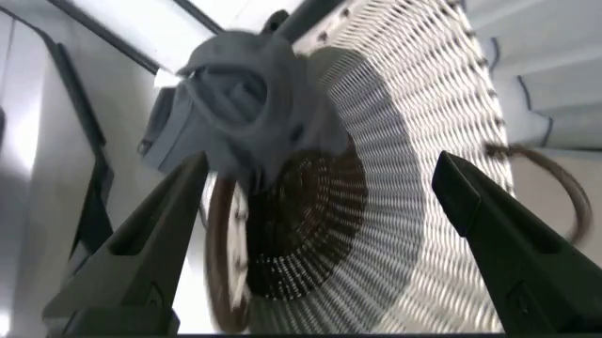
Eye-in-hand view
Operator: How far do you reckon point [183, 131] is from point [226, 209] (centimeters)?
Robot: 8.6cm
Operator: Can you tell me which is farther away, point [183, 131] or point [119, 213]?
Robot: point [119, 213]
Operator: How much further from the lens than point [226, 209] is point [38, 150] (centimeters)?
Robot: 14.4cm
